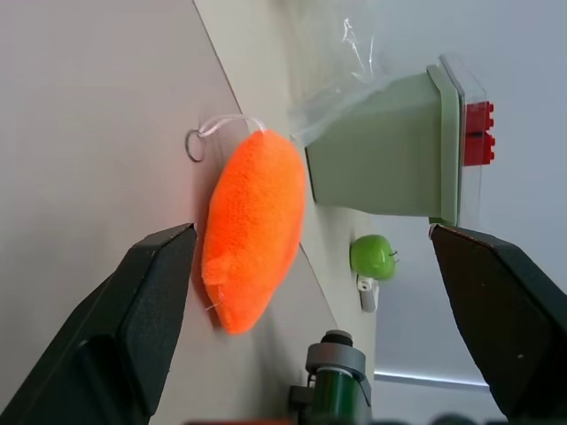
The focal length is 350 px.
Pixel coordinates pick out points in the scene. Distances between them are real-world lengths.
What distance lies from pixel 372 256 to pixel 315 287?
8.46 inches

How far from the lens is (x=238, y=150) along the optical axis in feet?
0.61

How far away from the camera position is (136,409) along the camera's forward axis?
6.9 cm

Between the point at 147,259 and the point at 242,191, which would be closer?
the point at 147,259

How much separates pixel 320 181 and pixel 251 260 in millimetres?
239

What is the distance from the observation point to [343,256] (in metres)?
0.55

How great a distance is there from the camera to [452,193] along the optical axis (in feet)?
1.13

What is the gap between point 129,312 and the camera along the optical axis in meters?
0.06

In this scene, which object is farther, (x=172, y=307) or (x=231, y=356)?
(x=231, y=356)

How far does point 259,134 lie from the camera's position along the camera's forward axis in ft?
0.61

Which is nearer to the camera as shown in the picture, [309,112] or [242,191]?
[242,191]

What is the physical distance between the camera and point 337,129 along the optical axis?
0.36m

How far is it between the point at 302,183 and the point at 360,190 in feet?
0.64

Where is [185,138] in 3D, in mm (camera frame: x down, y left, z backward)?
(-39, 50, -181)

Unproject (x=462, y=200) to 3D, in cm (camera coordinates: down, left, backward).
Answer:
(-1.3, -18.0, -34.8)

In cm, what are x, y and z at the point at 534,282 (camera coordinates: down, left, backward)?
(1.3, -4.9, -6.6)

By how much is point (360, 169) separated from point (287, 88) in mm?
113

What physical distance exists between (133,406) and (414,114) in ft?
1.09

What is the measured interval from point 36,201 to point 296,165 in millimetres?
123

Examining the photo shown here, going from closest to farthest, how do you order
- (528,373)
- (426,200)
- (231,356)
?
(528,373)
(231,356)
(426,200)

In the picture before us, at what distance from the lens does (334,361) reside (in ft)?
0.72

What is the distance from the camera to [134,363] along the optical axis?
2.44 inches

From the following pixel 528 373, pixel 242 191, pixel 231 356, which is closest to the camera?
pixel 528 373
